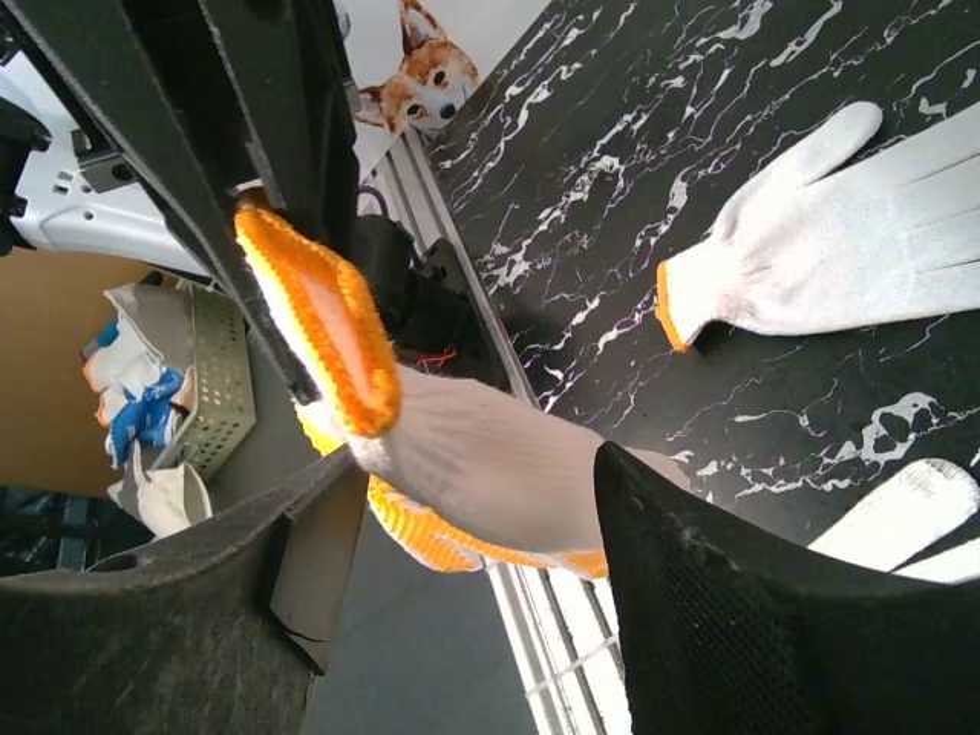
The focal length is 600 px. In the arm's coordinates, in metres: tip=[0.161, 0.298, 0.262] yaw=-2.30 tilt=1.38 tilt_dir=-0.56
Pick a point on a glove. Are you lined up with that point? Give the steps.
Glove: at (815, 251)
Where the gripper would land if lowered vertically: (487, 455)
Error right in the picture ~ 0.051 m
Error up in the picture ~ 0.170 m
Picture right, in the arm's axes = (cos(yaw), sin(yaw)) = (cos(-2.30), sin(-2.30)) = (-0.666, -0.746)
Picture up, in the arm's axes = (-sin(yaw), cos(yaw)) = (0.746, -0.666)
Move = error right * picture right + error up * picture up = 0.051 * (-0.666, -0.746) + 0.170 * (0.746, -0.666) = (0.093, -0.151) m
Target = tip + move = (0.161, 0.298) + (0.093, -0.151) = (0.254, 0.147) m
Distance to move = sqrt(0.093**2 + (-0.151)**2) = 0.177 m
Lined up (within 0.02 m)? 0.177 >= 0.02, so no
